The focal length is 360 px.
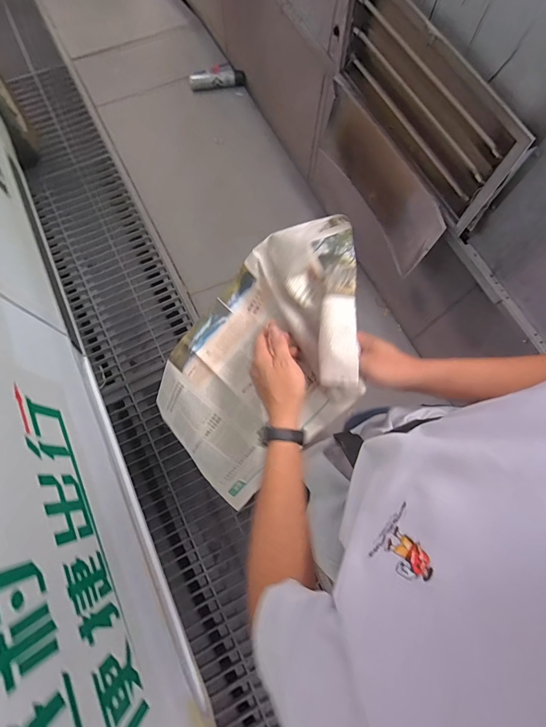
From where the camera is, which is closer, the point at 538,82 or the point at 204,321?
the point at 204,321

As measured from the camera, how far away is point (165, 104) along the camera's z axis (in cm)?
165.6

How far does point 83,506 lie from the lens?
0.668 m

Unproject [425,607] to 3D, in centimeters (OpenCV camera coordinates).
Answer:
(9.2, 14.7, 21.6)

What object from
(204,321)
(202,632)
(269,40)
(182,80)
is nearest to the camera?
(204,321)

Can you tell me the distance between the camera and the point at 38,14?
70.83 inches

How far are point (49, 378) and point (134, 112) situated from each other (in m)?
1.467

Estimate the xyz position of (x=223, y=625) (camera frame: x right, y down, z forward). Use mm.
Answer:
(-157, 832, 1144)

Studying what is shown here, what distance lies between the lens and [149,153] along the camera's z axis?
1.610 metres

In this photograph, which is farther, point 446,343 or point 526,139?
point 446,343

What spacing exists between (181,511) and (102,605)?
679 millimetres

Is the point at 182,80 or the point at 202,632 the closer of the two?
the point at 202,632

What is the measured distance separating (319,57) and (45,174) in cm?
123.7

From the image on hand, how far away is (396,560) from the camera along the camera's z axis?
0.264m

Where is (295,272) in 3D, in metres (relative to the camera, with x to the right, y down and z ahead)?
(0.031, -0.123, 0.486)

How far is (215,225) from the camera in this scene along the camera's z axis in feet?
5.223

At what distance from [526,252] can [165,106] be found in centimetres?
163.9

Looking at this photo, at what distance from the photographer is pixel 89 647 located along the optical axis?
515 mm

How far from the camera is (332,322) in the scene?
1.517ft

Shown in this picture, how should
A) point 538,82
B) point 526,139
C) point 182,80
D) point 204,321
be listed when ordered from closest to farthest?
1. point 204,321
2. point 526,139
3. point 538,82
4. point 182,80

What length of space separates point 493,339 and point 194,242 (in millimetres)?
1213

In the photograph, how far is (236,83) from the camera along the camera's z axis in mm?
1671

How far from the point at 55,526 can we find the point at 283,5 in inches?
62.23
